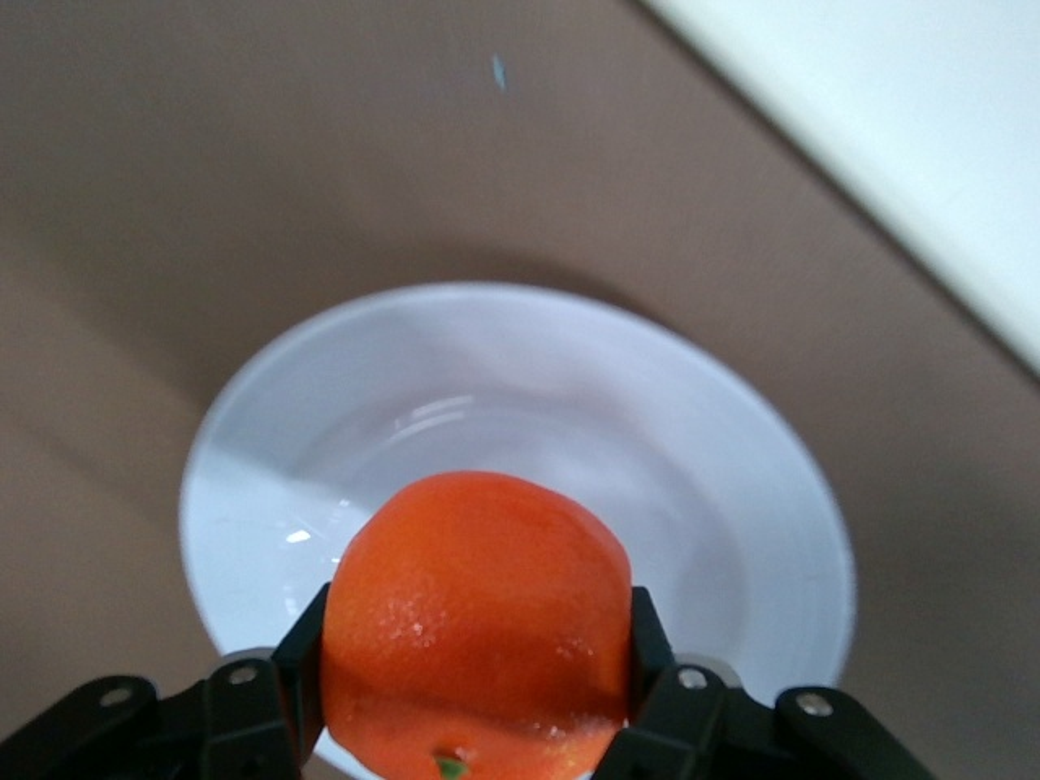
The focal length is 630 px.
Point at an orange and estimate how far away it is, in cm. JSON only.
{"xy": [475, 641], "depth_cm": 12.0}
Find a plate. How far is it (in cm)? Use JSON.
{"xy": [554, 389], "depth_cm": 19.2}
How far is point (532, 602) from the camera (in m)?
0.124
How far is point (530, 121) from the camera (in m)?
0.177
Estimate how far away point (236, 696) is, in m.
0.107
